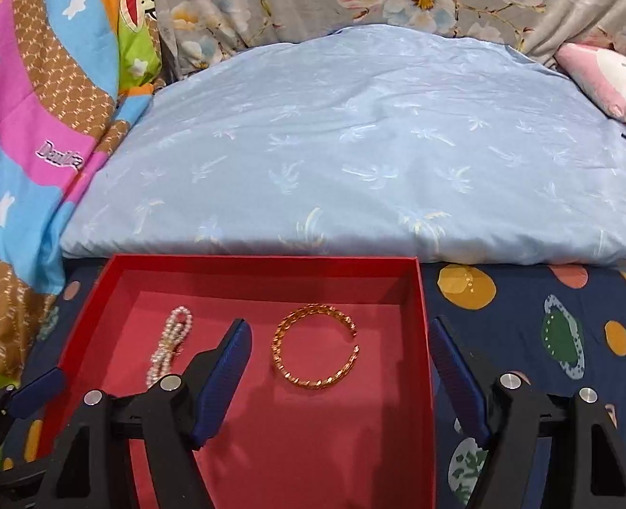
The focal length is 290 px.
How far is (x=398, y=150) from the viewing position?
0.278 meters

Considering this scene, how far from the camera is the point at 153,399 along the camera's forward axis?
2.66 inches

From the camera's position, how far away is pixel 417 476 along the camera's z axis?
0.121 m

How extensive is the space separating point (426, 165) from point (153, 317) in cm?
28.1

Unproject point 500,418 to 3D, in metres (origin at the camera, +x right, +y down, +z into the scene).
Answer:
(0.049, 0.045, 0.058)

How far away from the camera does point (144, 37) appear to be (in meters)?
0.539

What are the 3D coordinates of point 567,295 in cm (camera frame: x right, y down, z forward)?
(20.9, 3.6, 17.5)

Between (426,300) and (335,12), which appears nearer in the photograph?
(426,300)

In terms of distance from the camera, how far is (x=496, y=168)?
245 millimetres

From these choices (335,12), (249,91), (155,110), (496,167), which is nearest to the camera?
(496,167)

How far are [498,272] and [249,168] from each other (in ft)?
0.827

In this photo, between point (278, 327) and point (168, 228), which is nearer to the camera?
point (278, 327)

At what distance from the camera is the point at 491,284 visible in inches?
7.75

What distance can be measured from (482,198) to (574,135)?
12.50 inches

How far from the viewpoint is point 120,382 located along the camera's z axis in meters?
0.182

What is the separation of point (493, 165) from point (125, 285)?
14.52 inches

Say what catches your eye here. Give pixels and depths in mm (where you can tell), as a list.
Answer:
- red tray [422,357]
- open gold bangle [315,351]
- pink plush toy [619,85]
- pearl bracelet [170,347]
- light blue pillow [377,156]: 273 mm

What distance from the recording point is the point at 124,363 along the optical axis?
195 mm
